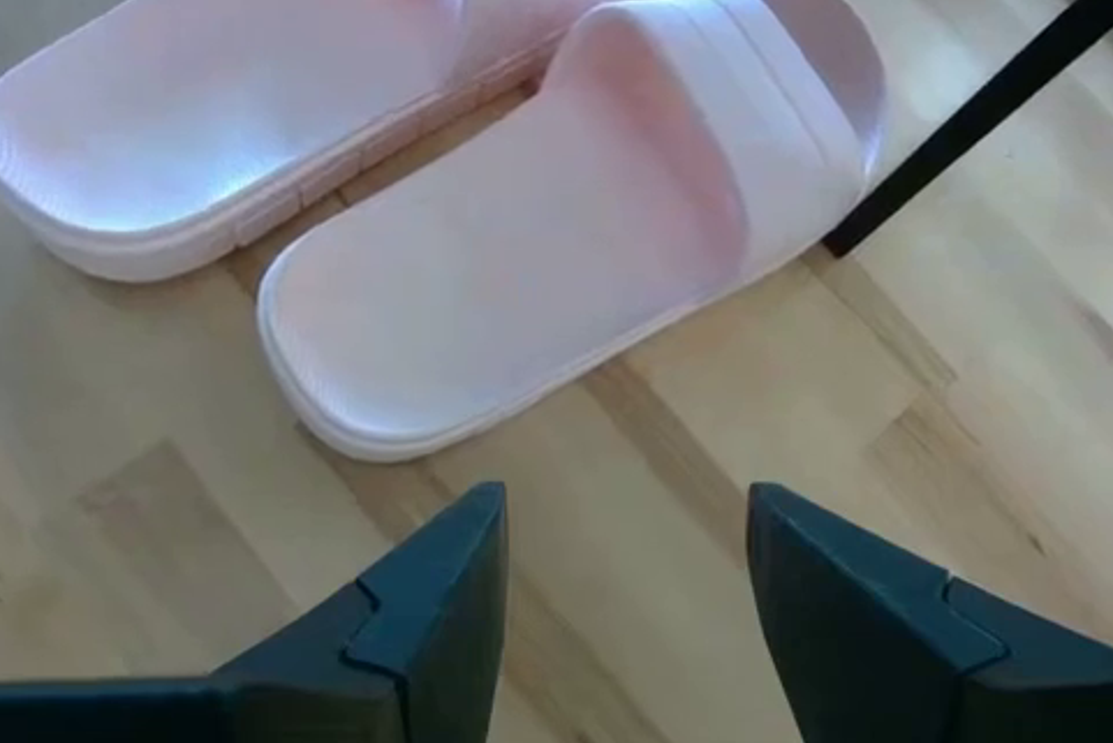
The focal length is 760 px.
Prompt: To grasp the pink slide at [662, 179], what opening width is needed?
A) 177 mm B) 88 mm
Response: B

Prompt: depth of the pink slide at [662, 179]
A) 429 mm B) 732 mm C) 251 mm
Response: C

